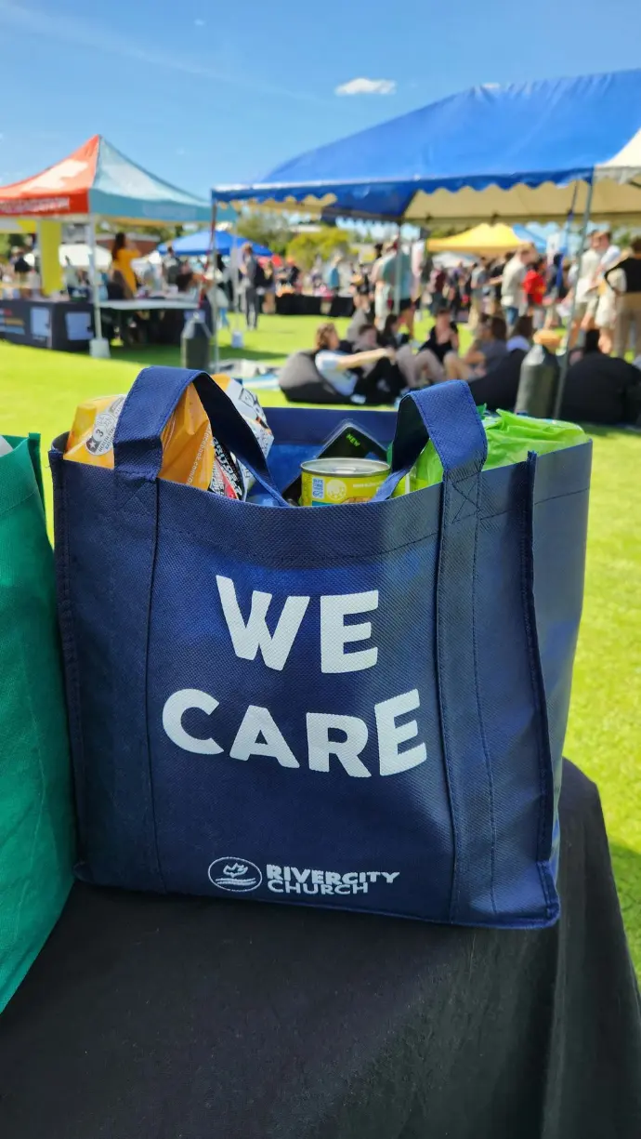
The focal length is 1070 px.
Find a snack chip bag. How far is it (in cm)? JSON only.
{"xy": [176, 443], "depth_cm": 84.2}
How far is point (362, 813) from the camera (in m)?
0.828
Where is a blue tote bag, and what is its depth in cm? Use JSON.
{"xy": [320, 668], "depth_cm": 77.8}
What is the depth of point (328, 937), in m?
0.855
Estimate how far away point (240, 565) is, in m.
0.773
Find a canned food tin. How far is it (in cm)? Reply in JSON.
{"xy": [341, 481], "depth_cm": 96.4}
